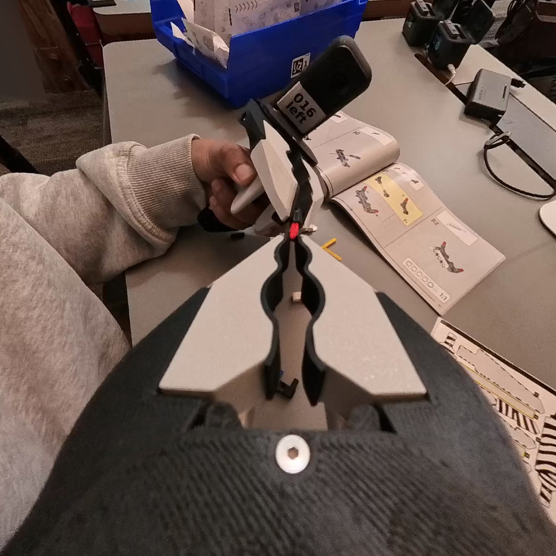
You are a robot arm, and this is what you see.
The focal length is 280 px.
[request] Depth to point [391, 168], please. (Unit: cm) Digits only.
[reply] 37.0
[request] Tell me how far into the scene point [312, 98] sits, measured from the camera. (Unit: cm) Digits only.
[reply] 24.1
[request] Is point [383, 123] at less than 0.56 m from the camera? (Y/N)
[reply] Y.
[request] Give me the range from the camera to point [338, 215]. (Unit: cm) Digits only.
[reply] 34.8
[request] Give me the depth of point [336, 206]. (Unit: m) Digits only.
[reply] 0.354
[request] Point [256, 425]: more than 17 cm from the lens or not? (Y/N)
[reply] Y.
